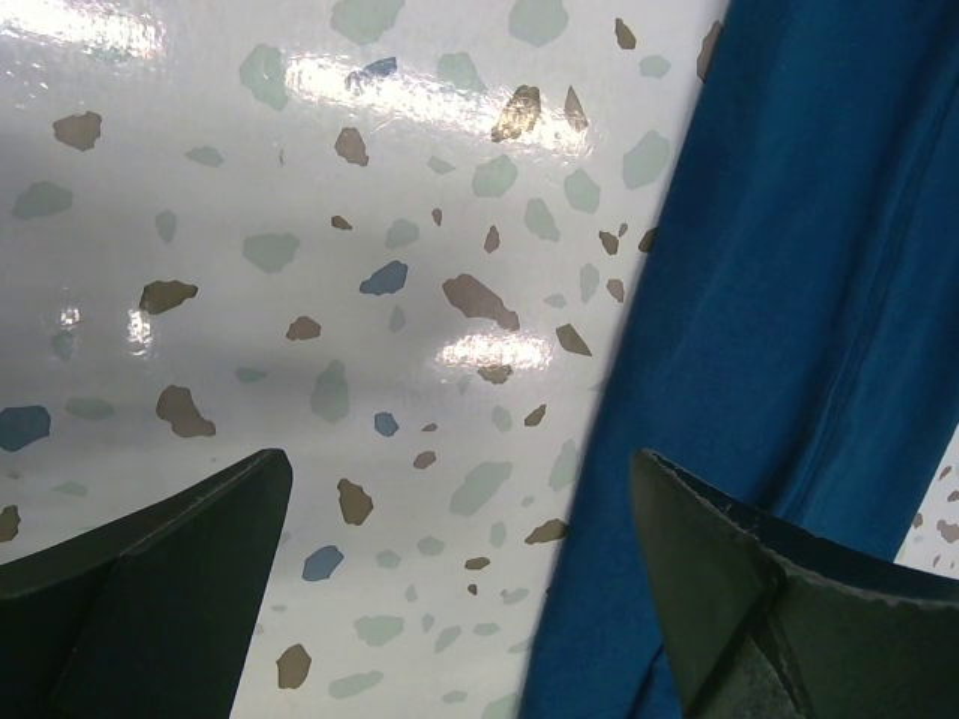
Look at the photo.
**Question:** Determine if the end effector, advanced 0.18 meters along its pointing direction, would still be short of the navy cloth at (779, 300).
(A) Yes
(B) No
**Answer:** (B)

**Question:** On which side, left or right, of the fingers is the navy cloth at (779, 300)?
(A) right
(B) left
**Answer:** (A)

